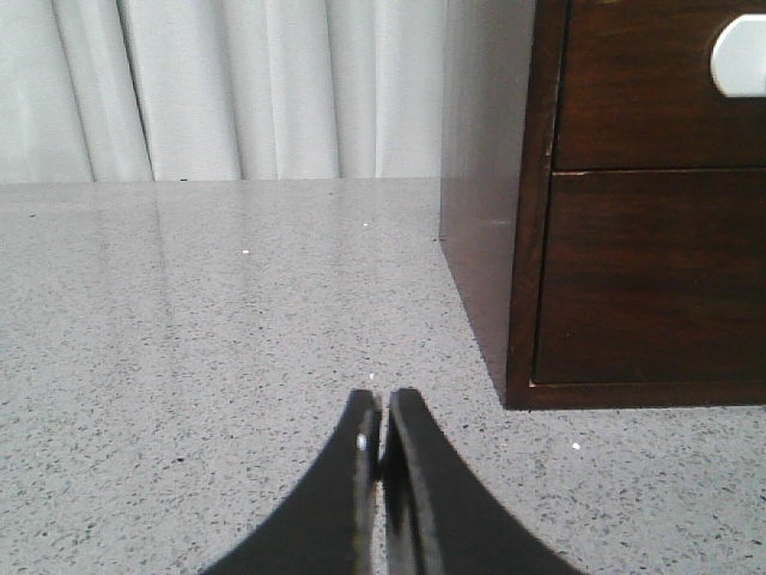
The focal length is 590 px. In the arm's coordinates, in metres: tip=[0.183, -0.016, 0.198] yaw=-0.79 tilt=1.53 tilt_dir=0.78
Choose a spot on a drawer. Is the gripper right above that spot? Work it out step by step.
Drawer: at (655, 266)
Going straight down, the gripper lands: below the picture
Gap right in the picture ≈ 0.120 m
Gap up in the picture ≈ 0.141 m
Picture right, in the arm's axes = (cos(yaw), sin(yaw)) = (cos(-0.79), sin(-0.79)) = (0.704, -0.710)
Picture up, in the arm's axes = (-sin(yaw), cos(yaw)) = (0.710, 0.704)
Move = gap right · picture right + gap up · picture up = 0.120 · (0.704, -0.710) + 0.141 · (0.710, 0.704) = (0.185, 0.014) m
Goal = tip + move = (0.183, -0.016) + (0.185, 0.014) = (0.368, -0.002) m
Distance to move = √(0.185² + 0.014²) = 0.186 m
Lined up (within 0.02 m)? 0.186 ≥ 0.02, so no
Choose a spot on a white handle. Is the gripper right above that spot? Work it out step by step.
White handle: at (737, 60)
Going straight down, the gripper lands: below the picture
Gap right in the picture ≈ 0.138 m
Gap up in the picture ≈ 0.143 m
Picture right, in the arm's axes = (cos(yaw), sin(yaw)) = (cos(-0.79), sin(-0.79)) = (0.704, -0.710)
Picture up, in the arm's axes = (-sin(yaw), cos(yaw)) = (0.710, 0.704)
Move = gap right · picture right + gap up · picture up = 0.138 · (0.704, -0.710) + 0.143 · (0.710, 0.704) = (0.199, 0.003) m
Goal = tip + move = (0.183, -0.016) + (0.199, 0.003) = (0.382, -0.013) m
Distance to move = √(0.199² + 0.003²) = 0.199 m
Lined up (within 0.02 m)? 0.199 ≥ 0.02, so no
